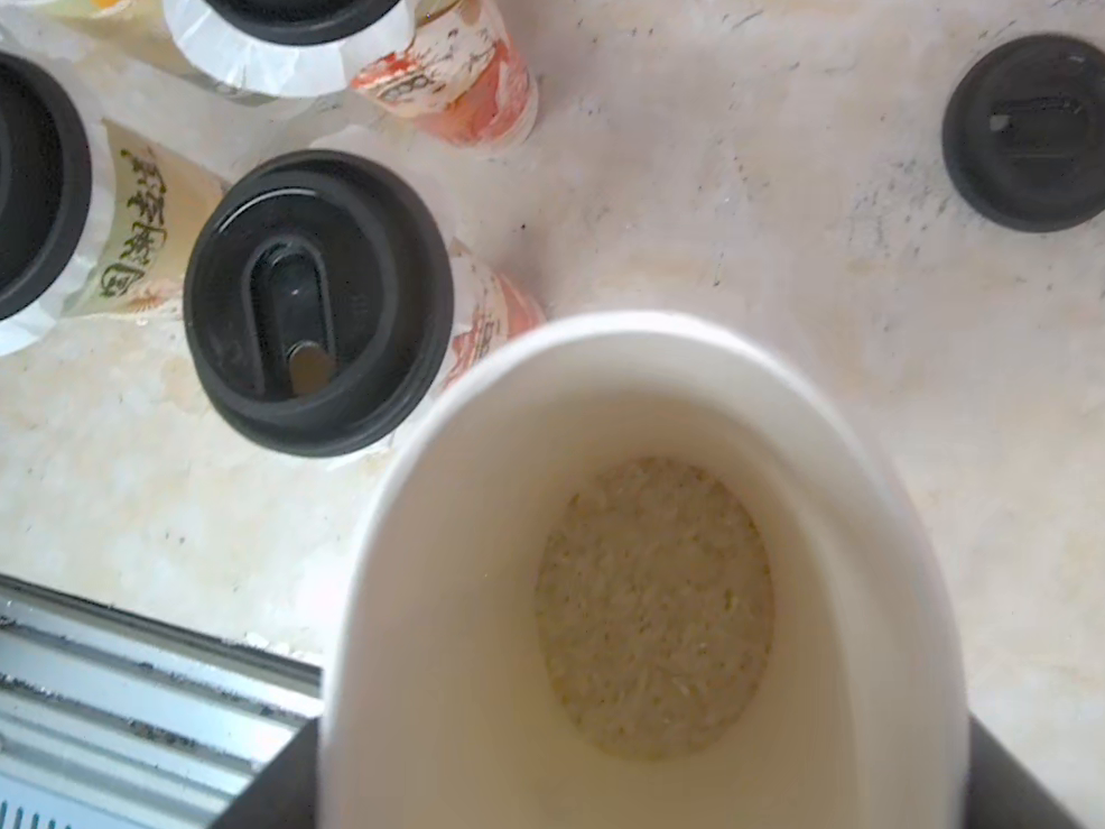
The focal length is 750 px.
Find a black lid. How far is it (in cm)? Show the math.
Pixel: (316, 279)
Edges: (318, 152), (318, 456)
Span in the image = 456 - 152 = 304 px
Real span ≈ 8.8 cm
Depth = focal length * real span / span in the image = 750 * 8.8 / 304 = 21.7 cm
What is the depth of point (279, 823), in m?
0.077
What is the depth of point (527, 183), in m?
0.415
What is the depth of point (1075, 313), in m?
0.367
